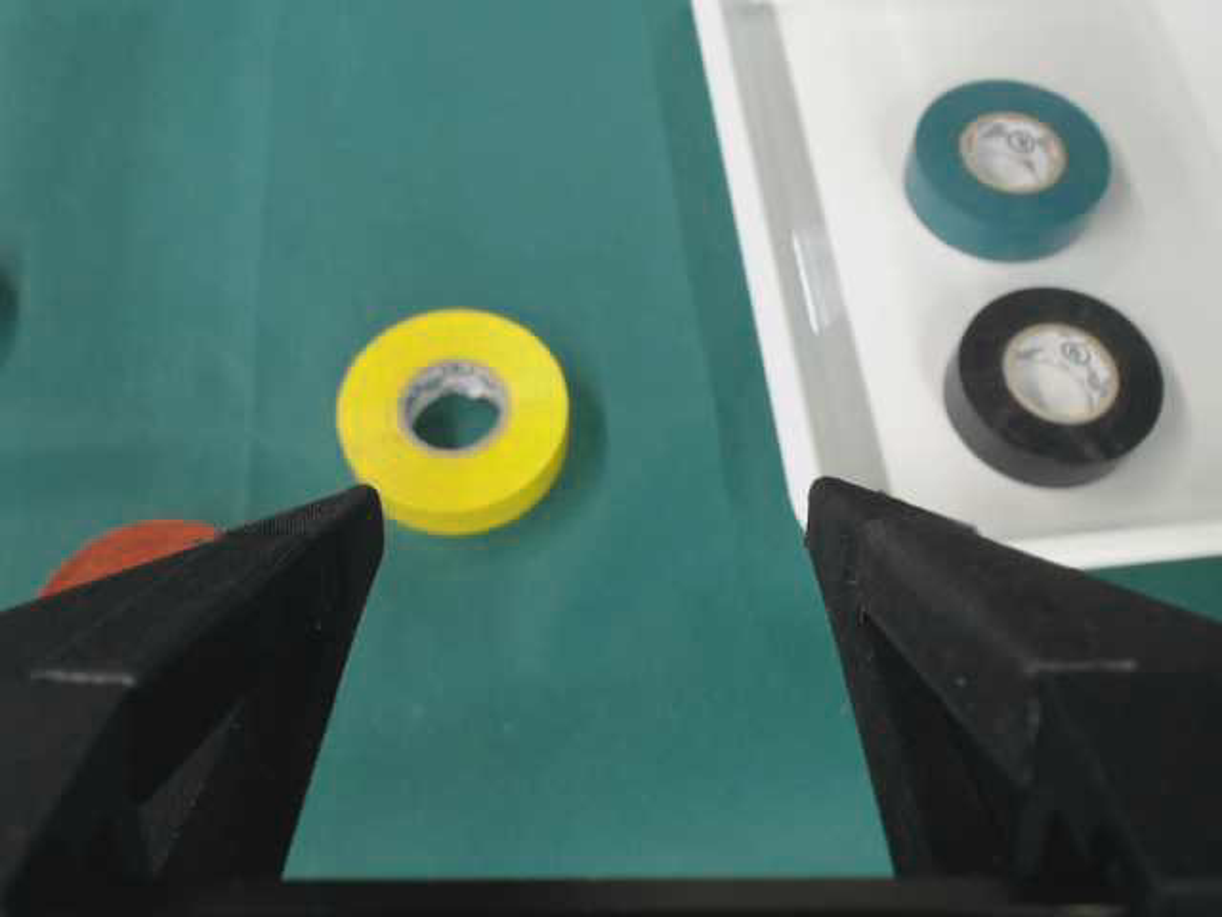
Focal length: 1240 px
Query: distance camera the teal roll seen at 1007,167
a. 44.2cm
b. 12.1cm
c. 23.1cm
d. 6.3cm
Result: a. 44.2cm
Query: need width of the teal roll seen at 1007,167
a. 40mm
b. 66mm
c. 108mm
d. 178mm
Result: b. 66mm
